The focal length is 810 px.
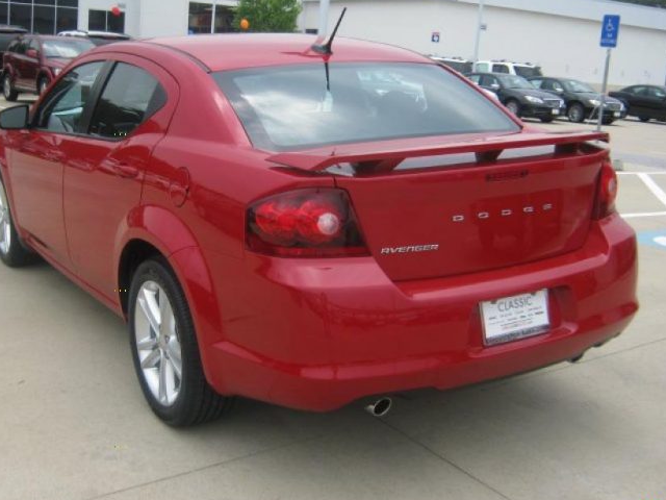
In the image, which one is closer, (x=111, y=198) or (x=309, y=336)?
(x=309, y=336)

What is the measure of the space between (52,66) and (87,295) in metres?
14.0

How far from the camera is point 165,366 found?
3.52m

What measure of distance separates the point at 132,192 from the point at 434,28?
51.9 metres

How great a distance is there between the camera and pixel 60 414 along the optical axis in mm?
3612

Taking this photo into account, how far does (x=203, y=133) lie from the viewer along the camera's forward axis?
11.1 feet

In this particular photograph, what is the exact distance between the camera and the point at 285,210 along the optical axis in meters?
2.84

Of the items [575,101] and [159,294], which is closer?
[159,294]

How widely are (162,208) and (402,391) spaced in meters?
1.28

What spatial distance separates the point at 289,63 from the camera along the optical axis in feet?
12.6

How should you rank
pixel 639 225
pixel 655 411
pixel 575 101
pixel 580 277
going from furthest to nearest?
pixel 575 101 → pixel 639 225 → pixel 655 411 → pixel 580 277

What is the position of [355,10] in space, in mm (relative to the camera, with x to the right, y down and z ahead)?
(1601, -17102, 57862)

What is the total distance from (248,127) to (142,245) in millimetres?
764

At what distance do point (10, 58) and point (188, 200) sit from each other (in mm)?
18562

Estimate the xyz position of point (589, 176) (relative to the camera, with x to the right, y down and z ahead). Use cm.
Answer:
(109, -31, 345)

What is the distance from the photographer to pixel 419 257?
2.97 m

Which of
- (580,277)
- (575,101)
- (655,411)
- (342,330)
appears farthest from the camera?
(575,101)

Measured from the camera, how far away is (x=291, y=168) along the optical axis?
9.47 ft

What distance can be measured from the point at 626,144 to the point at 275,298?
18.8 meters

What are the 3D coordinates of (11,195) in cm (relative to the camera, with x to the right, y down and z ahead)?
(-215, -37, 541)

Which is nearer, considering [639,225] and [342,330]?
[342,330]

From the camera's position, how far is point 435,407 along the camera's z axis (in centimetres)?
385

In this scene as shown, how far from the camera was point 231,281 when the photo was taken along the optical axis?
2.98m
